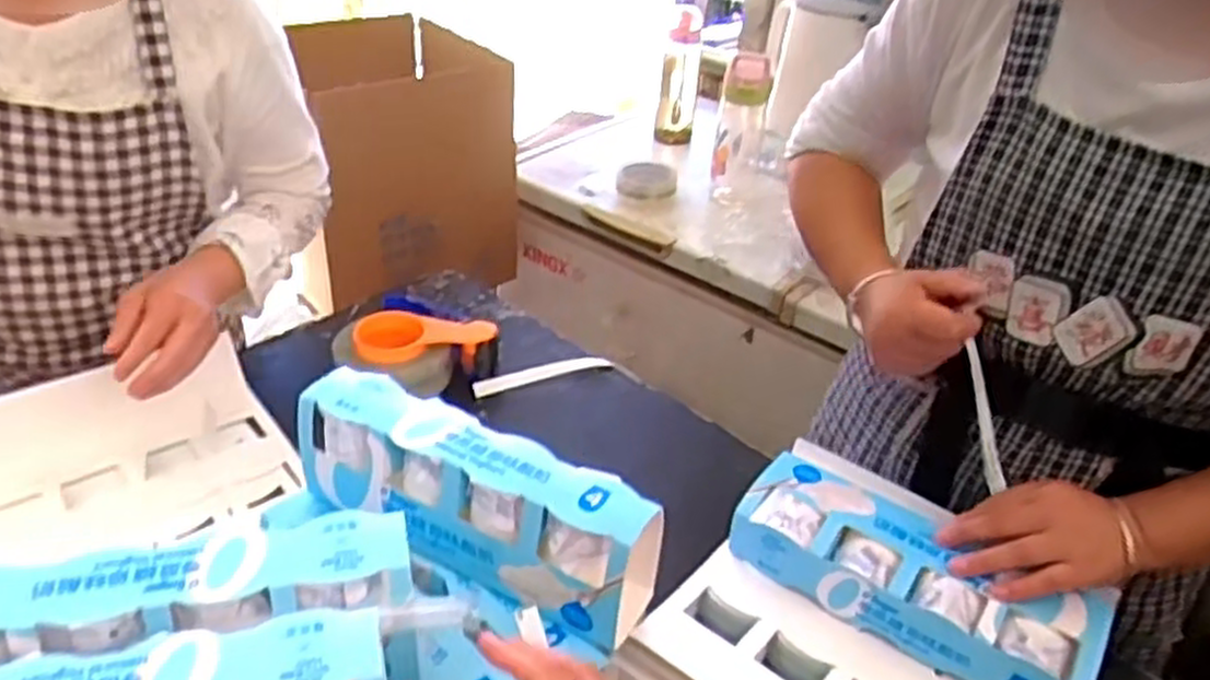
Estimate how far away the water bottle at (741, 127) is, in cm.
134.0
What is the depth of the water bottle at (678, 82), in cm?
151.6
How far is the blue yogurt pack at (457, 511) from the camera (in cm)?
62.2
